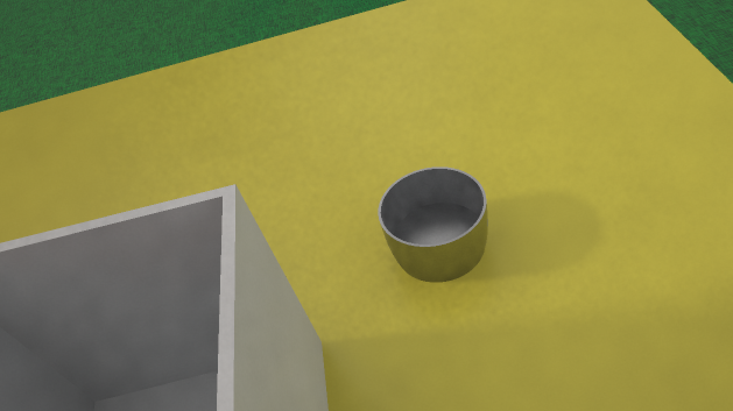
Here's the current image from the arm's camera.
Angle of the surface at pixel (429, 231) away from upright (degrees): 90°
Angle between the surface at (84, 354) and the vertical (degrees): 0°
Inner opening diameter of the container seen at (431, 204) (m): 0.041 metres
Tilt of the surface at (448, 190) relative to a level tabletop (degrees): 86°
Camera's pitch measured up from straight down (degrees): 46°
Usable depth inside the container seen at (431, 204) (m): 0.020 metres
